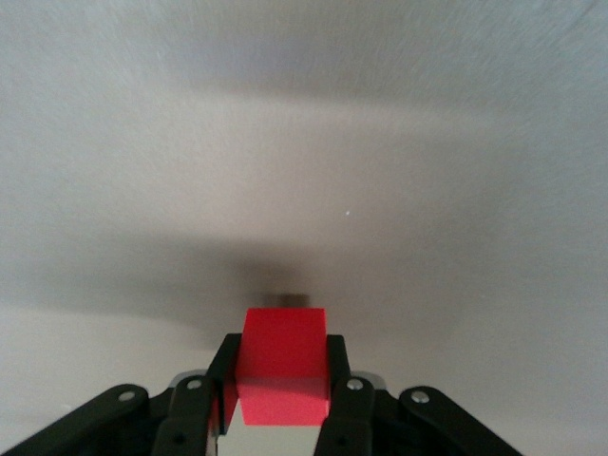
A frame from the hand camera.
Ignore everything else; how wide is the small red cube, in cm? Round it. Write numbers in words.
Three centimetres.
